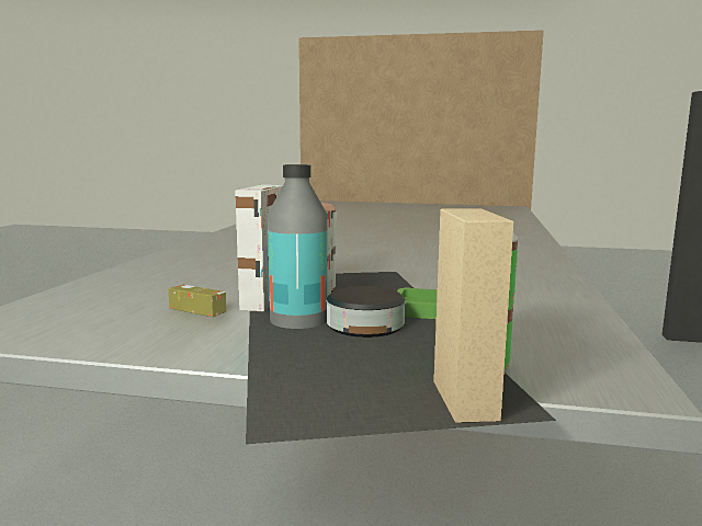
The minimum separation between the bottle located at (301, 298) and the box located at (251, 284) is 20 mm.
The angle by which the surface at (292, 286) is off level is 90 deg.
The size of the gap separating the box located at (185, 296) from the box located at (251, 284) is 16 mm.
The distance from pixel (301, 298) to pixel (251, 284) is 89 mm.
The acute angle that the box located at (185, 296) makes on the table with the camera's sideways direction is 29 deg.
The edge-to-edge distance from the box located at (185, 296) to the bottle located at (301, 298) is 59 mm.
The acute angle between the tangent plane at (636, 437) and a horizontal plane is 90 deg.
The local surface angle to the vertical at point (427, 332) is 90 deg.
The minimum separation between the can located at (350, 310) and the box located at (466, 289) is 118 mm.
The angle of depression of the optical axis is 12 deg.
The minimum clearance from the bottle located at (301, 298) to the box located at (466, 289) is 182 mm.
